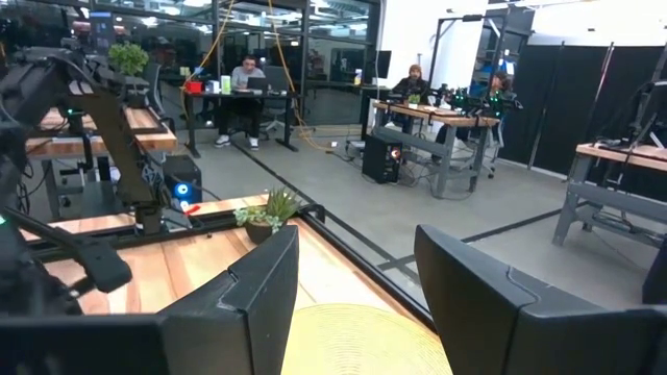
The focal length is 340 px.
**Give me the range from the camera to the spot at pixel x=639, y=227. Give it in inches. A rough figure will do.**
102

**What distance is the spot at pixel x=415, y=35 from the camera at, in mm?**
4414

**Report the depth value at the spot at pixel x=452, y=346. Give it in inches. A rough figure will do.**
3

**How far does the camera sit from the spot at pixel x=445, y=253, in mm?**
84

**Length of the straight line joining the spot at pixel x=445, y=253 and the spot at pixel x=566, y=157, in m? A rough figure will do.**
5.30

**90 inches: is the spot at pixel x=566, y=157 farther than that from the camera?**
yes

